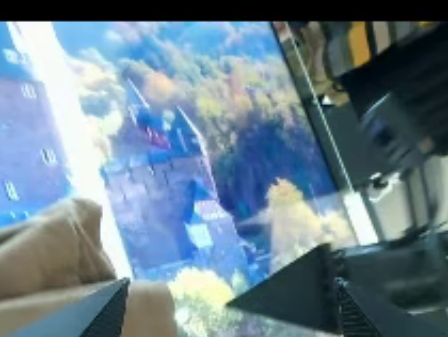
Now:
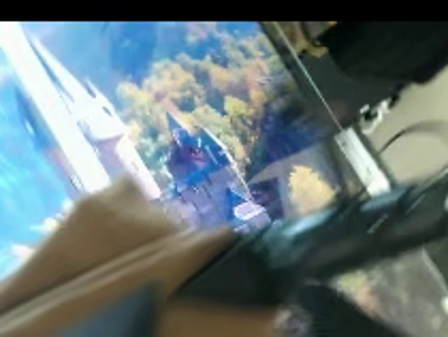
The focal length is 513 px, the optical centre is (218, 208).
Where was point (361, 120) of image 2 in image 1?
[370, 187]
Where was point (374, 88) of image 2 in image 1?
[389, 156]
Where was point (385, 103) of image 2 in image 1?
[397, 173]
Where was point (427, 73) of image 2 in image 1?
out of view
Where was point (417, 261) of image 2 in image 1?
out of view
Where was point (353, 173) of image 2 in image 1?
[349, 227]
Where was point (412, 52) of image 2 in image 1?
[437, 118]
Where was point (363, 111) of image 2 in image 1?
[374, 178]
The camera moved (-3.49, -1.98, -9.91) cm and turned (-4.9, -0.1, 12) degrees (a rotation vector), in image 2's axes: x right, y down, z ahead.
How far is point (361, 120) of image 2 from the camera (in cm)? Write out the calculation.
Match in image 1: (370, 187)
Lens distortion: small
With the camera's turn undone = (370, 187) rotated by (4.9, 0.1, -12) degrees = (360, 111)
Shift in y = 111 − 120 = -9 px, too small to triangulate
Depth ≈ 225.3 cm
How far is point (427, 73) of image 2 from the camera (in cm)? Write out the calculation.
Match in image 1: out of view, so can't triangulate
Depth ≈ 131.6 cm
